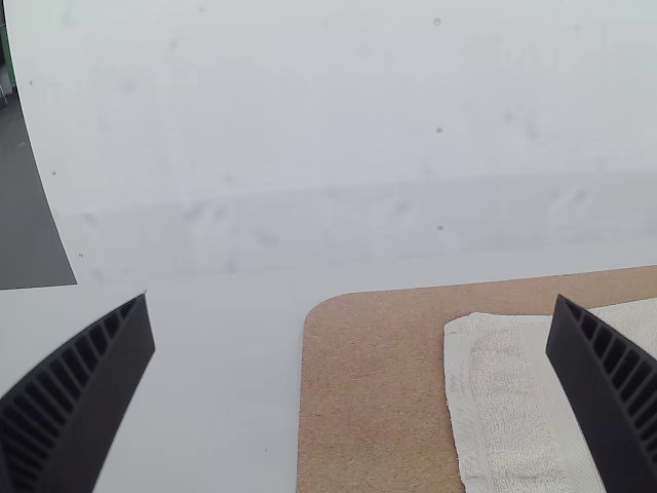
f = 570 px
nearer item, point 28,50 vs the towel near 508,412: the towel near 508,412
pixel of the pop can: not visible
